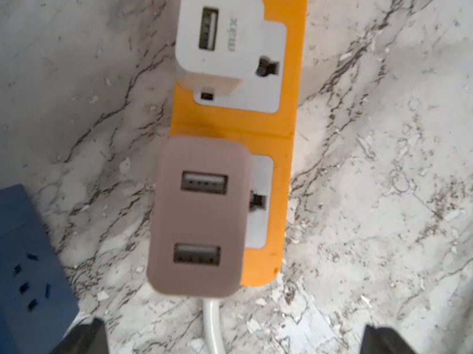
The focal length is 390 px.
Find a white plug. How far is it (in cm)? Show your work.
Position in the image: (220, 36)
Edges: (177, 36), (261, 44)
Apparent span = sqrt((261 - 177)**2 + (44 - 36)**2) = 84 px
Physical span ~ 2.6 cm
Distance from the camera = focal length * physical span / apparent span = 390 * 2.6 / 84 = 12.1 cm
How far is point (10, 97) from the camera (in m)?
0.175
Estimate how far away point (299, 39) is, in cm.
15.4
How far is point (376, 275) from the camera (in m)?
0.191
